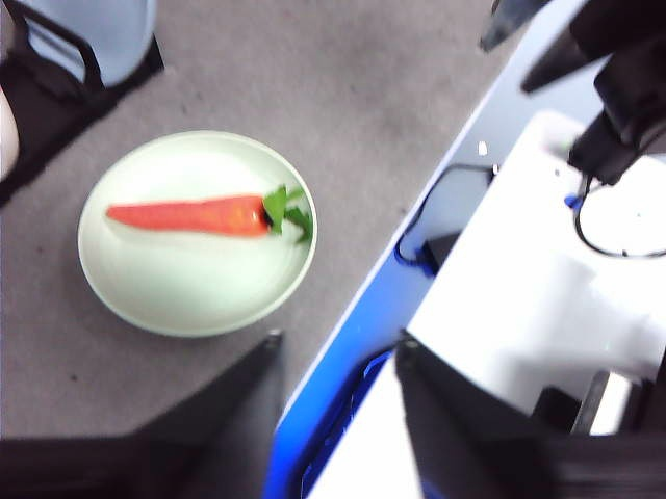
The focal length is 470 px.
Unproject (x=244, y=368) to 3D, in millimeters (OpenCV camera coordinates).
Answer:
(-21, 26, 105)

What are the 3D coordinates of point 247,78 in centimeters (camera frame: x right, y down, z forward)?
(-10.3, -18.9, 52.1)

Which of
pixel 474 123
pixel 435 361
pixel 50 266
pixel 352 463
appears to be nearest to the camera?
pixel 435 361

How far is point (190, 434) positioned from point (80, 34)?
1.687ft

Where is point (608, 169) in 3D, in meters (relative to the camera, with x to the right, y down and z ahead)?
(0.270, -0.081, 0.481)

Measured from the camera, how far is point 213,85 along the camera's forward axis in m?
0.512

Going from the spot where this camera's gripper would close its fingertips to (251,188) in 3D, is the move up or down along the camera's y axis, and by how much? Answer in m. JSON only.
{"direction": "up", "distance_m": 0.086}

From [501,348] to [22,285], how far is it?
1.364ft

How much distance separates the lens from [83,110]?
46.0cm

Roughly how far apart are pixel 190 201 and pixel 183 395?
0.176m

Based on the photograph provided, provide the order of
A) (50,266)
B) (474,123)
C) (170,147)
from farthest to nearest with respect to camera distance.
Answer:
(474,123) > (170,147) > (50,266)

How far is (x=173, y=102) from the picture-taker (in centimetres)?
49.8

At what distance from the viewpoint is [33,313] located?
1.290 ft

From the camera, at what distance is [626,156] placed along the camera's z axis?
17.99 inches

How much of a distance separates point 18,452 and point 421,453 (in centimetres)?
7.8

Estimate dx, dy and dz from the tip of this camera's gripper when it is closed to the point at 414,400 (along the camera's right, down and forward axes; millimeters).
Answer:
(17, 8, -24)

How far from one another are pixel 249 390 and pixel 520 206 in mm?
444

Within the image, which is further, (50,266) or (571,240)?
(571,240)

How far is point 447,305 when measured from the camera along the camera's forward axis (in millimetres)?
432

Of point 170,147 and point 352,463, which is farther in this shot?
point 170,147

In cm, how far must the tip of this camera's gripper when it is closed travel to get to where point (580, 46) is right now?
24.4

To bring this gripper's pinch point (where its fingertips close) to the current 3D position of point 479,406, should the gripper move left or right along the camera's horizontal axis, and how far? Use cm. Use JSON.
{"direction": "right", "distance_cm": 2.6}

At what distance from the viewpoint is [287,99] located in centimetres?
51.5

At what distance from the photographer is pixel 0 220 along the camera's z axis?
0.424 meters

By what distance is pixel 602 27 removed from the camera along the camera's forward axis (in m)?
0.264

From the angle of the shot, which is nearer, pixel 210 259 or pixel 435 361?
pixel 435 361
